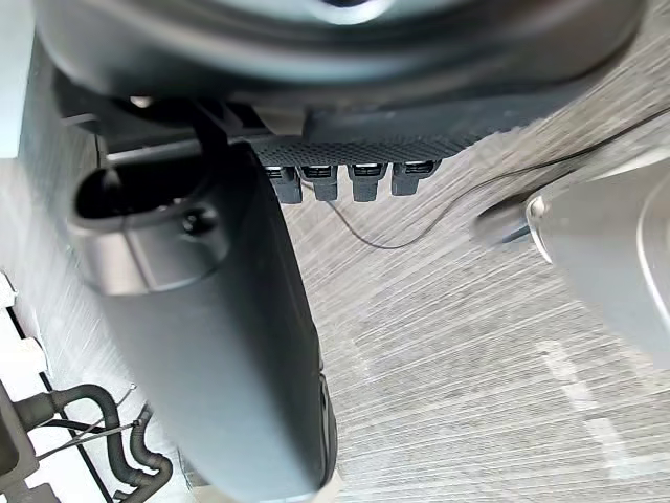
Input: What's the range from the camera to point 153,408? Reply in plain English.
Output: Looking through the camera, point 153,408 is about 6.1 centimetres away.
Input: If I'm looking through this camera, how far away is point 50,413? Reply in plain English.
Output: From where the picture was taken, point 50,413 is about 80.5 centimetres away.
Input: Please compare point 251,438 and point 439,187 and say which is nearer to the camera. Reply in plain English.
Output: Out of point 251,438 and point 439,187, closest to the camera is point 251,438.
Input: depth from camera for point 423,398
Reply in plain English.
Output: The depth of point 423,398 is 78.2 centimetres.
Input: Guess how far point 506,451 is from the lens. Reply in plain English.
Output: Relative to the camera, point 506,451 sits at a depth of 69.8 centimetres.
